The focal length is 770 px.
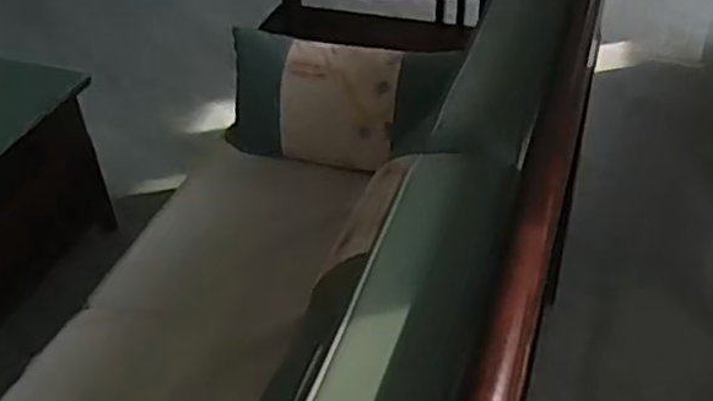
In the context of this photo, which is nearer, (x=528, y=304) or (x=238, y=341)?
(x=528, y=304)

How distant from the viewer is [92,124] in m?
2.498

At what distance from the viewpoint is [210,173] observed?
1.683 metres

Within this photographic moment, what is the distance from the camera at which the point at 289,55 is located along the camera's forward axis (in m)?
1.605

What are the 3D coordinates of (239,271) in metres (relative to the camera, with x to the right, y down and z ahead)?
(-0.227, 0.138, 1.509)

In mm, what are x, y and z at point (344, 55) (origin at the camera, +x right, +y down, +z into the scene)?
(-26, -302, 1592)

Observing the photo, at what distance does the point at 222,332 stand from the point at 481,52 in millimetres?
694

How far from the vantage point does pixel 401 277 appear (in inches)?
28.45

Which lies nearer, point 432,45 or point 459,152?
point 459,152

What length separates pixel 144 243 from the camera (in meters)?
1.527

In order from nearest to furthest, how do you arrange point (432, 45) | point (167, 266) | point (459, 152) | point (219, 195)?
point (459, 152)
point (167, 266)
point (219, 195)
point (432, 45)

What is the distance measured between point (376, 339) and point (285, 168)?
42.38 inches

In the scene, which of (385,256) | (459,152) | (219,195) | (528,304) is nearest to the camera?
(528,304)

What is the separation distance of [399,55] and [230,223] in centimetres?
49.0

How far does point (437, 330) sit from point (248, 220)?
0.961m

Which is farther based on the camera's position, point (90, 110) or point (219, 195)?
point (90, 110)

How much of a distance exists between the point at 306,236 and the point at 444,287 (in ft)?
2.985

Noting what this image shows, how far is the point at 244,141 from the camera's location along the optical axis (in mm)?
1718

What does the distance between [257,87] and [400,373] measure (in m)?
1.132

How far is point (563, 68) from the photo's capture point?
2.835 ft

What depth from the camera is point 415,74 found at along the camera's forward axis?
5.081 ft

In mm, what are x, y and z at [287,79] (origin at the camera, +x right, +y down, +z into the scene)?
(-143, -252, 1588)

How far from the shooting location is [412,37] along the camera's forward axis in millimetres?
1872
